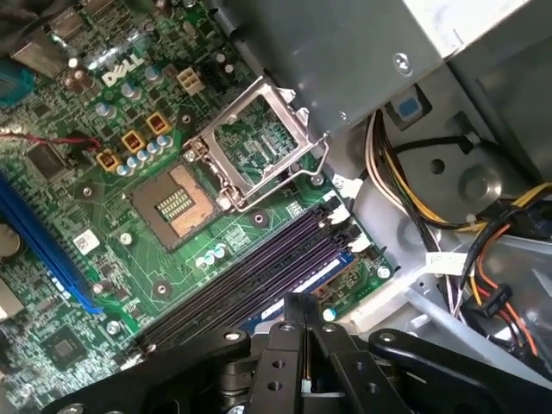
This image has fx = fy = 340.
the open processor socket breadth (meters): 0.04
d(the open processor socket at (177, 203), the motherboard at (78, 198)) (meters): 0.06
